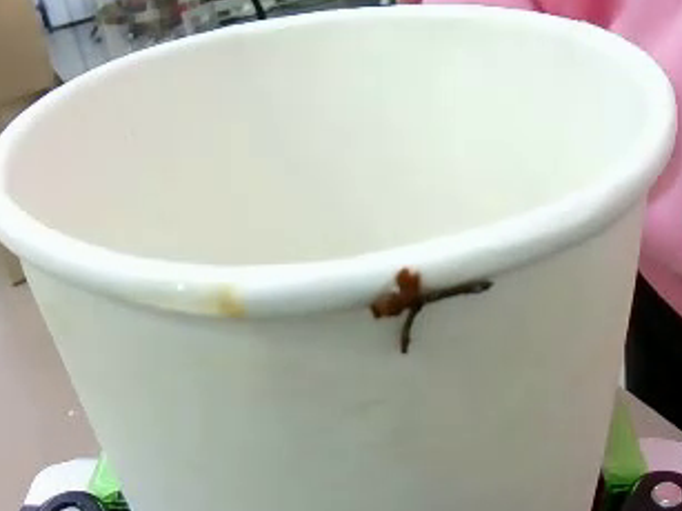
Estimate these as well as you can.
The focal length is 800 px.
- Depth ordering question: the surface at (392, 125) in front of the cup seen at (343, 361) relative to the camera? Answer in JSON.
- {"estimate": false}
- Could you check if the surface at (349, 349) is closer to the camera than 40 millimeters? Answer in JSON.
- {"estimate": false}
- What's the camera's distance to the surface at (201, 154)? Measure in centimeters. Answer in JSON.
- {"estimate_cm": 12.7}
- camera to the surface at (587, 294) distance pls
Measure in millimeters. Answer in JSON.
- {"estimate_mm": 75}
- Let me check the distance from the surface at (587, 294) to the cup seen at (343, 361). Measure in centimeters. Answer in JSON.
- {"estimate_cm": 2.5}
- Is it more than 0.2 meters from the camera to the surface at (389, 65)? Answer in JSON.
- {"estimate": false}
